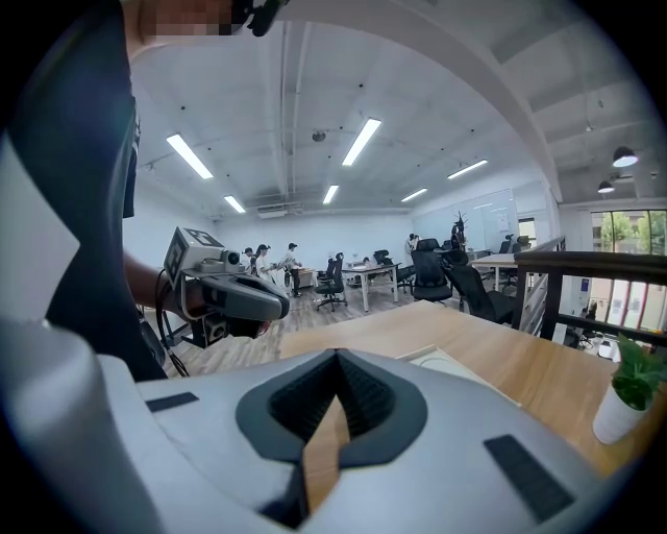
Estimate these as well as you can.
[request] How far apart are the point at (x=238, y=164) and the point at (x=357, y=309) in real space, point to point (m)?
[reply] In the real scene, the point at (x=238, y=164) and the point at (x=357, y=309) are separated by 4.2 m, point to point.
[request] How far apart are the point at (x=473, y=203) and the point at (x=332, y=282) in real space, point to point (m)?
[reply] In the real scene, the point at (x=473, y=203) and the point at (x=332, y=282) are separated by 4.8 m, point to point.
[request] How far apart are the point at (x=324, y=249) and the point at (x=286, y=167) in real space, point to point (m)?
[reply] In the real scene, the point at (x=324, y=249) and the point at (x=286, y=167) are separated by 3.0 m, point to point.
